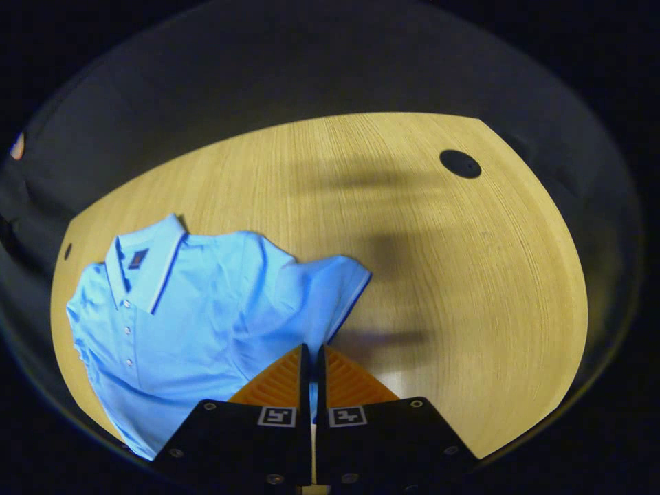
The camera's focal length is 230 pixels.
Distance of the wooden table at (452, 275) from the lens? Report lengths in centimeters. Reply in plain English.
=> Along the camera's viewing axis, the wooden table at (452, 275) is 15.8 cm out.
Which object lies further away from the lens, point (448, 298) or point (401, 122)? Reply in plain English.
=> Between point (448, 298) and point (401, 122), the more distant from the lens is point (401, 122).
How far from the camera would you say point (410, 108) is? Report lengths in centimeters. Reply in plain English.
=> Point (410, 108) lies at roughly 26.6 cm from the camera.
Is point (322, 146) more remote from the camera than point (414, 305)? (Y/N)
=> Y
Tell me the distance from the camera to the light blue polo shirt at (191, 316). Report lengths in centimeters. Reply in plain English.
=> The camera is separated from the light blue polo shirt at (191, 316) by 15.8 cm.
Depth estimate for point (388, 302), please. Report lengths in centimeters. Reply in plain English.
=> In camera coordinates, point (388, 302) has a depth of 15.5 cm.
How far is point (448, 298) to the wooden table at (452, 275)? Report lengths in centimeters. Reply in plain English.
=> The estimated distance from the wooden table at (452, 275) to point (448, 298) is 2.1 cm.
